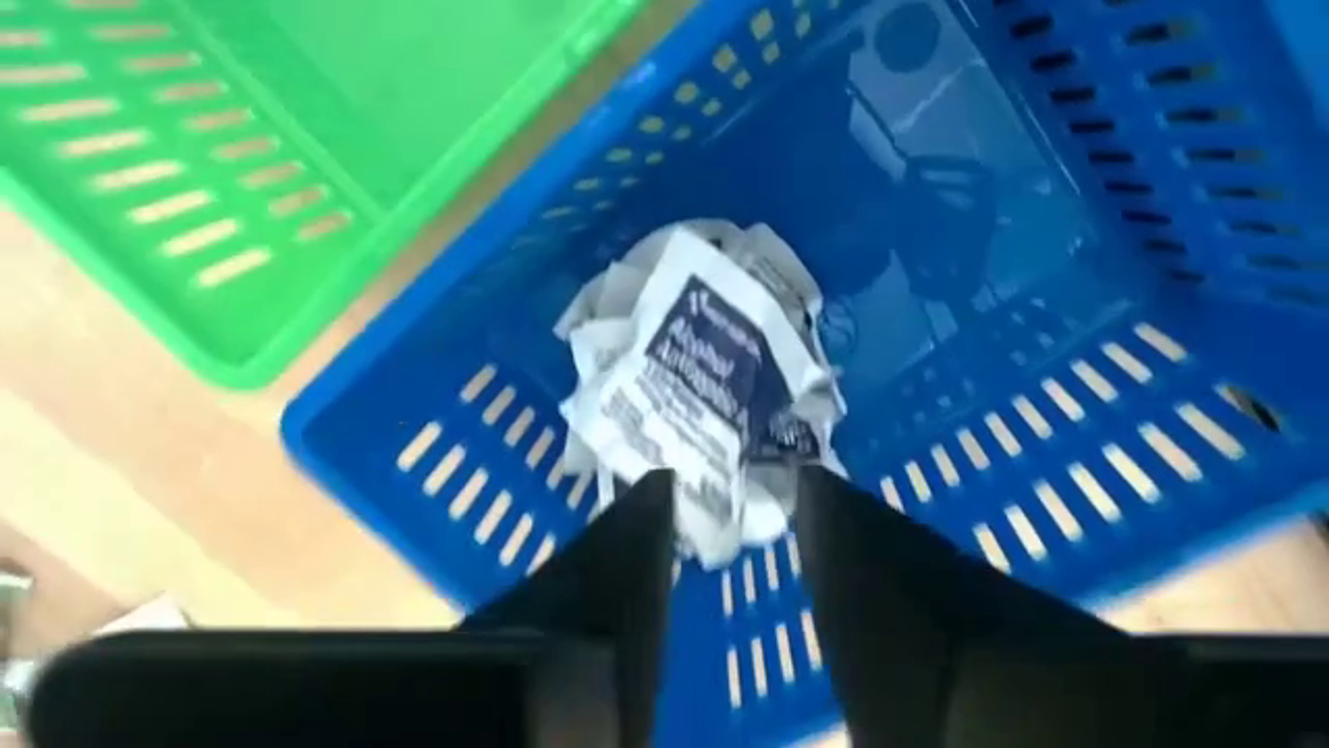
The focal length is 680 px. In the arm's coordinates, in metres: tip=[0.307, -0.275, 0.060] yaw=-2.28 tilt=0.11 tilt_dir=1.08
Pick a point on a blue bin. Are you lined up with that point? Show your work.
Blue bin: pixel (1031, 169)
Where the gripper would land: (732, 447)
Offset right in the picture ≈ 0.057 m
Offset up in the picture ≈ 0.047 m
Picture right, in the arm's axes = (cos(yaw), sin(yaw)) = (cos(-2.28), sin(-2.28)) = (-0.651, -0.759)
Picture up, in the arm's axes = (-sin(yaw), cos(yaw)) = (0.759, -0.651)
Move = offset right × picture right + offset up × picture up = 0.057 × (-0.651, -0.759) + 0.047 × (0.759, -0.651) = (-0.001, -0.074) m
Goal = tip + move = (0.307, -0.275) + (-0.001, -0.074) = (0.306, -0.349) m
Distance to move = √((-0.001)² + (-0.074)²) = 0.074 m
Lined up (within 0.02 m)? 0.074 ≥ 0.02, so no
